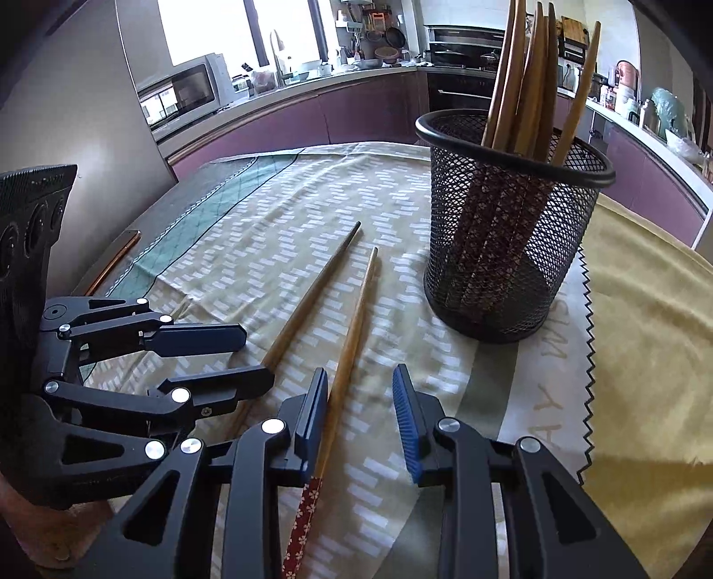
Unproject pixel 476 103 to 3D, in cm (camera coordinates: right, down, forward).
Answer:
(94.1, -162.6, 156.2)

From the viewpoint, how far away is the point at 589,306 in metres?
0.130

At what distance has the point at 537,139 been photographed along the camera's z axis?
9.3 cm

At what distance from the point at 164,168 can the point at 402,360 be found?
659 mm

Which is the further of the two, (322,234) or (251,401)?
(322,234)

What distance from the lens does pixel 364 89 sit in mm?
1151

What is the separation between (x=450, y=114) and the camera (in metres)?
0.106

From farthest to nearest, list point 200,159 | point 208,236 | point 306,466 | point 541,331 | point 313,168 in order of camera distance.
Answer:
point 200,159, point 313,168, point 208,236, point 541,331, point 306,466

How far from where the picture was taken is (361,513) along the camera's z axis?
90mm

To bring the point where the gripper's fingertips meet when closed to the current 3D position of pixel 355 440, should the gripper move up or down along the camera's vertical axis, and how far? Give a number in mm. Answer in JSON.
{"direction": "down", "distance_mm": 22}

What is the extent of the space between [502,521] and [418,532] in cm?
3.6

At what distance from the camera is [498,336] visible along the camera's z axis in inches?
4.98

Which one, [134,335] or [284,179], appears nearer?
[134,335]

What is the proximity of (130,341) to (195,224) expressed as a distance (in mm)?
209

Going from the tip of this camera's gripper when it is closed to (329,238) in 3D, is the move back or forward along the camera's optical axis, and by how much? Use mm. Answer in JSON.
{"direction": "forward", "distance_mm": 74}

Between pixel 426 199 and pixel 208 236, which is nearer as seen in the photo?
pixel 426 199

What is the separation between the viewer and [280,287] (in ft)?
0.585

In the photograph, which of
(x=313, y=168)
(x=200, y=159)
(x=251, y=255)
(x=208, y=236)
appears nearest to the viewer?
(x=251, y=255)

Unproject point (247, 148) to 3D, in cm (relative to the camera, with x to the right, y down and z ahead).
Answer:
(-35.6, -51.3, 72.3)

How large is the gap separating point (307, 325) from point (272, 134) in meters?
0.923

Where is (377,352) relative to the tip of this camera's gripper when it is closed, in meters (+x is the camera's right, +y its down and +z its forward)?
(0.009, -0.014, 0.009)

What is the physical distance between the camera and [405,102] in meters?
1.654

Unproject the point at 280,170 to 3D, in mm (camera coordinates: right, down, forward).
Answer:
(-102, -181, 317)

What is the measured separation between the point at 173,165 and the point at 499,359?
795mm

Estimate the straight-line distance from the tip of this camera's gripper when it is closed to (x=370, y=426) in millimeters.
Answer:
23

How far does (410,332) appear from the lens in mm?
142
